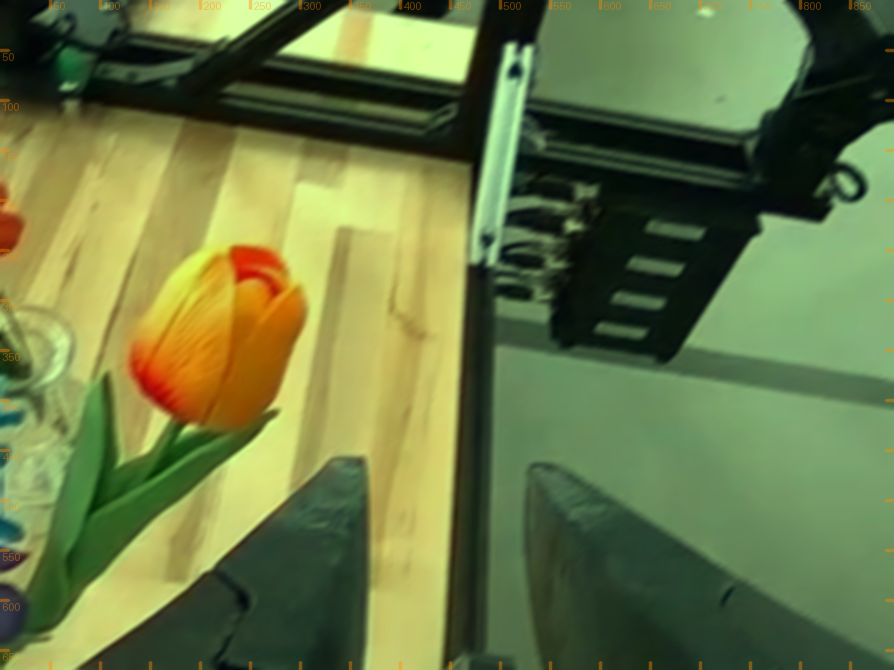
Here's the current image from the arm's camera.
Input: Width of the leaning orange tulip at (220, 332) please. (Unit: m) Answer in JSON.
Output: {"value_m": 0.032}
